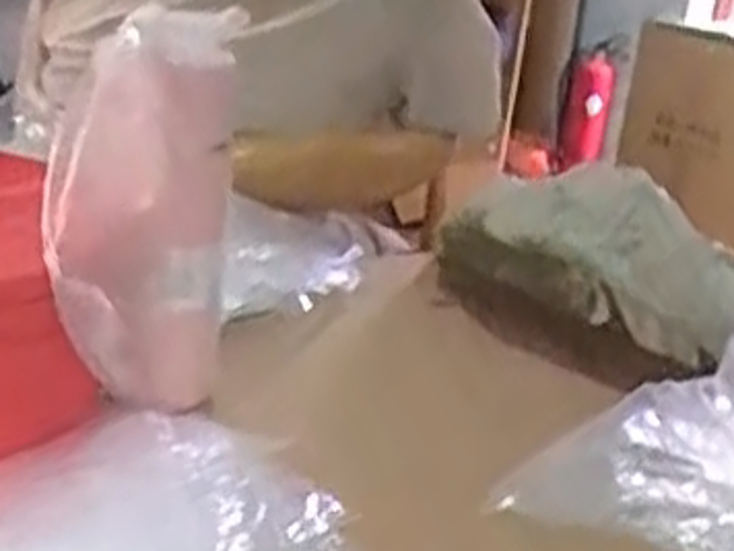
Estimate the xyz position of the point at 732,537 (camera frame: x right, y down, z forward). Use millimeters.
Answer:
(207, 149, 773)

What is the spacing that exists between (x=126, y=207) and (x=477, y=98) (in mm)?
827

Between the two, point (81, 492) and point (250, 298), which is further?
point (250, 298)

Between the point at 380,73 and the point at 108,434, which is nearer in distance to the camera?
the point at 108,434

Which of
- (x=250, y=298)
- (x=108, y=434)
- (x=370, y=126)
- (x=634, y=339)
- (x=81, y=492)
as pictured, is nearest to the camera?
(x=81, y=492)

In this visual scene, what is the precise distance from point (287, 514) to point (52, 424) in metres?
0.15

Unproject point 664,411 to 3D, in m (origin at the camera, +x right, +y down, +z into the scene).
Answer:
(0.198, 0.090, 0.906)

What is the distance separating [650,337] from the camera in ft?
4.02

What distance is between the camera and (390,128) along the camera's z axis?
1.37 meters

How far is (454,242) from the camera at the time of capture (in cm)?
122.4

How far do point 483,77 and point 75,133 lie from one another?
32.29 inches

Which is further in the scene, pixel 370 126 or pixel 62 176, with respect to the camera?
pixel 370 126

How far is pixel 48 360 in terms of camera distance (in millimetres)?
781

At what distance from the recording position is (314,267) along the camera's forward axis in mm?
1047

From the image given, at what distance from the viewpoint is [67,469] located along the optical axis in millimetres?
713

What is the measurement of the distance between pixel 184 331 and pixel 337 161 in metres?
0.52

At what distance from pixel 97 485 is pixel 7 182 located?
0.812 ft

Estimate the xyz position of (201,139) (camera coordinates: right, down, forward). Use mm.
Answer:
(-102, -84, 829)

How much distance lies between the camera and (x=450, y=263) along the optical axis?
1225 millimetres

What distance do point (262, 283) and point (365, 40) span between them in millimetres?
351

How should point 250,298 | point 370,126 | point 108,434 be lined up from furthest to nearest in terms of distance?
point 370,126 → point 250,298 → point 108,434

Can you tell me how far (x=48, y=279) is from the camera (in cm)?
75.8

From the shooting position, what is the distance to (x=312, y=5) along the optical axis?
1189mm
